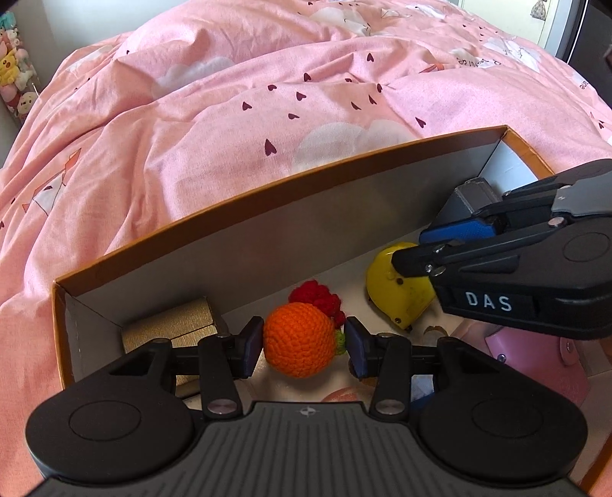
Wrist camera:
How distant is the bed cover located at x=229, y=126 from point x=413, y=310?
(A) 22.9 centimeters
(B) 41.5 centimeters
A
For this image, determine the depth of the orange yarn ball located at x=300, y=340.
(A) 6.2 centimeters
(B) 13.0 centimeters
B
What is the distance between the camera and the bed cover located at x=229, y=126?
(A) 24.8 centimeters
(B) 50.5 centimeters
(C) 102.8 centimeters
A
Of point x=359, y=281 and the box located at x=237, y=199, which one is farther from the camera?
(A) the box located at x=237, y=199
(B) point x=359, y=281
B
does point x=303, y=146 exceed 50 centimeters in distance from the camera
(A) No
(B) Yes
A
